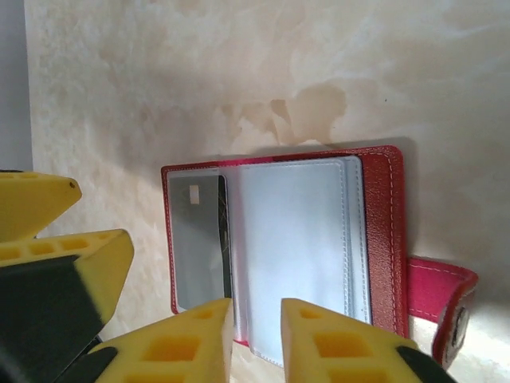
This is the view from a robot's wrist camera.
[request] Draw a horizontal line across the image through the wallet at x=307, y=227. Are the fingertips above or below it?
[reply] Below.
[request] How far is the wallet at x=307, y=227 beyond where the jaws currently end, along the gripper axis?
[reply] 4.8 centimetres.
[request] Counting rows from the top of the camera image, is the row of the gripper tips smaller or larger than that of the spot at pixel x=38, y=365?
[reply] Smaller.
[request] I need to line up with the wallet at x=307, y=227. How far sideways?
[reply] Right 2.2 centimetres.
